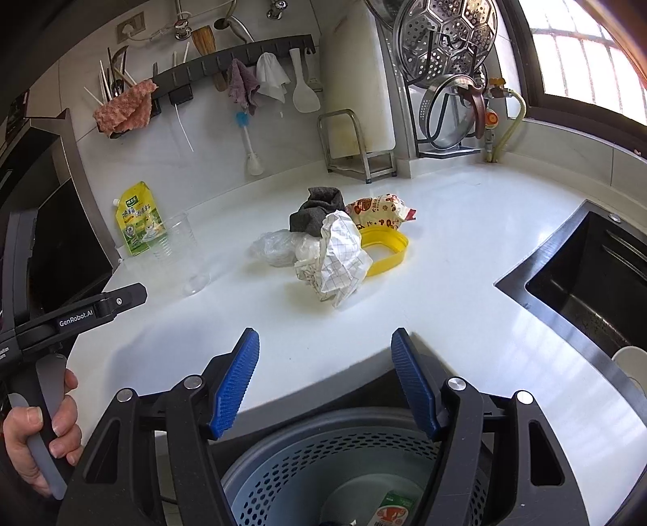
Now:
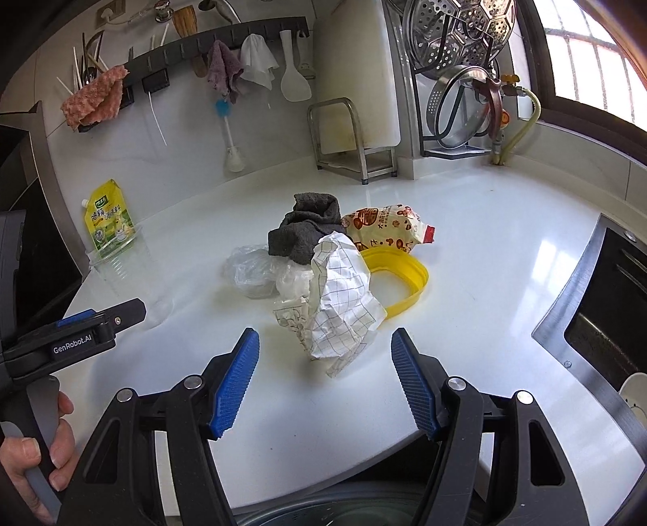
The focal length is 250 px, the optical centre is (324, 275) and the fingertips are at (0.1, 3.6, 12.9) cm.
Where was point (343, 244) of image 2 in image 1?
[343, 217]
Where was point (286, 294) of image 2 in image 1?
[303, 258]
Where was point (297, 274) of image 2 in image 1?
[311, 244]
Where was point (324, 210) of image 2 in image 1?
[331, 199]
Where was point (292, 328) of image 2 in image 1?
[308, 278]
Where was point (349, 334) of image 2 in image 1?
[347, 276]
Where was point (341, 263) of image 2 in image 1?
[340, 228]
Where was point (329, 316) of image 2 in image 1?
[332, 260]
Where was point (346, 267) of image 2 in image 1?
[344, 231]
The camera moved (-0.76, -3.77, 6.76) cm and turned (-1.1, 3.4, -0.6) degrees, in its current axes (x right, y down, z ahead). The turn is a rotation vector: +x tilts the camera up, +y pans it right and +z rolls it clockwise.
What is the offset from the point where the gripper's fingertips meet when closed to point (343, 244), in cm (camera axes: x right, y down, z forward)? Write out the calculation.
Match in image 1: (343, 217)
Lens distortion: small
Without the rotation = (343, 217) rotated by (1.1, -3.4, 0.6) degrees = (329, 212)
Parallax in y = 212 − 244 = -32 px
Pixels from centre = 212 − 275 = -63 px
Depth = (focal length × move down − pixels from centre × move ahead) ÷ parallax = (250 × (-3.77) − (-63) × 6.76) ÷ (-32) = (-942.5 − (-425.88)) ÷ (-32) = -516.62 ÷ (-32) = 16.1 cm
Right of the camera = (x − centre x) × depth ÷ focal length = (343 − 324) × 16.1 ÷ 250 = 1.2 cm
Down from the camera = (y − centre y) × depth ÷ focal length = (244 − 275) × 16.1 ÷ 250 = -2.0 cm
From the fingertips = (right, down, depth) − fingertips = (1.2, -2.0, 16.1) − (0.1, 3.6, 12.9) = (1.1, -5.6, 3.2) cm
Between the fingers? no
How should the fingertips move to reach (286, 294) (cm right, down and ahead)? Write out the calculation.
Match in image 1: (303, 258)
Lens distortion: small
Without the rotation = (303, 258) rotated by (1.1, -3.4, 0.6) degrees = (288, 253)
Parallax in y = 253 − 294 = -41 px
Pixels from centre = 253 − 275 = -22 px
Depth = (focal length × move down − pixels from centre × move ahead) ÷ parallax = (250 × (-3.77) − (-22) × 6.76) ÷ (-41) = (-942.5 − (-148.72)) ÷ (-41) = -793.78 ÷ (-41) = 19.4 cm
Right of the camera = (x − centre x) × depth ÷ focal length = (286 − 324) × 19.4 ÷ 250 = -2.9 cm
Down from the camera = (y − centre y) × depth ÷ focal length = (294 − 275) × 19.4 ÷ 250 = 1.5 cm
From the fingertips = (right, down, depth) − fingertips = (-2.9, 1.5, 19.4) − (0.1, 3.6, 12.9) = (-3.0, -2.1, 6.5) cm
Between the fingers? no
